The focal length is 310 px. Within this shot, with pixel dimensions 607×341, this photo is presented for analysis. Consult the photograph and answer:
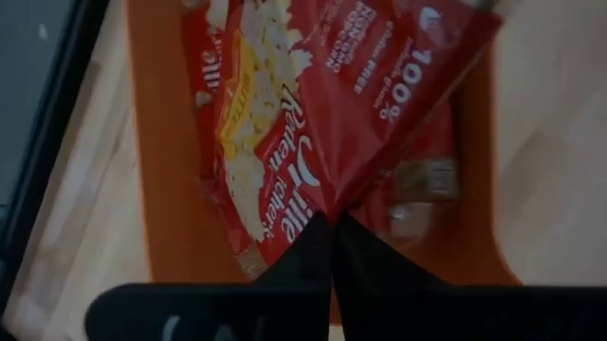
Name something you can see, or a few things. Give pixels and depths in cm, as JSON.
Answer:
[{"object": "packet", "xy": [327, 203], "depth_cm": 10.1}]

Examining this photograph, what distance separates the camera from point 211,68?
0.640 ft

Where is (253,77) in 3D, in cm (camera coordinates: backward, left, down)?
(-14.6, 2.5, -4.6)

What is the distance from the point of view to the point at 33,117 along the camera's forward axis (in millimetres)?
319

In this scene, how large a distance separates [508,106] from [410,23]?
190 millimetres

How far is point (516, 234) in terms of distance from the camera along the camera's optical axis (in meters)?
0.24

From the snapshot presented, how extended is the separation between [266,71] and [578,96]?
234mm

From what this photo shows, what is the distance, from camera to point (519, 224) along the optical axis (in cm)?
23.8

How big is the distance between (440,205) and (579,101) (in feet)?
0.43

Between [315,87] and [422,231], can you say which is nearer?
[315,87]

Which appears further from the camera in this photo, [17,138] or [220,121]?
[17,138]

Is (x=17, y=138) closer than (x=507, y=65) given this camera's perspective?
No

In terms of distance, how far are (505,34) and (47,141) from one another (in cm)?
43.8

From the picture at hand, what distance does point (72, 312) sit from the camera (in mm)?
329

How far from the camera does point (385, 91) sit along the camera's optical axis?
3.69 inches

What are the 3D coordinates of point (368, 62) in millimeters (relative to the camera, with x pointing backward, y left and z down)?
(-95, -19, -35)

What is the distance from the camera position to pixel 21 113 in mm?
323

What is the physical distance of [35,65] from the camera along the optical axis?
313 millimetres
